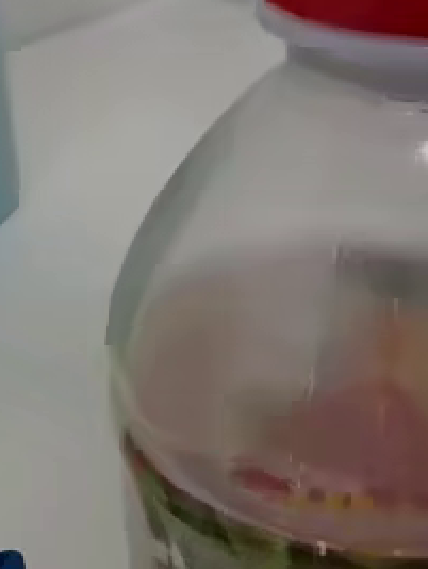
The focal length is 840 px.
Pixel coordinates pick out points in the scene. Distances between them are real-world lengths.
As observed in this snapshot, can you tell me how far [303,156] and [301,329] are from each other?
0.67 inches

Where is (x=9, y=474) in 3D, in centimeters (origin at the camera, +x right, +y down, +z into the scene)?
(-7.0, 6.6, 29.8)

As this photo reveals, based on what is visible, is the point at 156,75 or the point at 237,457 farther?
the point at 156,75

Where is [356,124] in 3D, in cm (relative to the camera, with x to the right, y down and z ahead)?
(1.4, -1.5, 8.0)

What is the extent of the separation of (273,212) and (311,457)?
0.025 m

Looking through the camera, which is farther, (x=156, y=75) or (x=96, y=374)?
(x=156, y=75)

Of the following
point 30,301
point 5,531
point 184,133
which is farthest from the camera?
point 184,133

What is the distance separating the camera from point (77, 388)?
0.339 meters

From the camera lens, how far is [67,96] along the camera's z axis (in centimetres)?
63.9

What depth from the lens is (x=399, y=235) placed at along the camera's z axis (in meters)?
0.080

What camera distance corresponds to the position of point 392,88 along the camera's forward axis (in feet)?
0.256

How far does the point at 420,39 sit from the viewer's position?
0.073 meters

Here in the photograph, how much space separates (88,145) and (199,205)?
0.478 meters

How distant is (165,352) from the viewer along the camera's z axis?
0.300 ft

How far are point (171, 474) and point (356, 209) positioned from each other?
36 millimetres

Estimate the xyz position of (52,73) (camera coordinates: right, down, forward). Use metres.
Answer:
(-0.125, -0.166, 0.692)

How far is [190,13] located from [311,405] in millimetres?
829

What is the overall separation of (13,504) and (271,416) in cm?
22.2

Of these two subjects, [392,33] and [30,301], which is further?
[30,301]

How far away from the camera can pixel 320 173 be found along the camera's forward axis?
0.267ft

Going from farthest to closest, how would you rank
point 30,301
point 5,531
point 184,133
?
point 184,133
point 30,301
point 5,531

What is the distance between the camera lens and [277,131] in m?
0.085

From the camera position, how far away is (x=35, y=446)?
311 millimetres
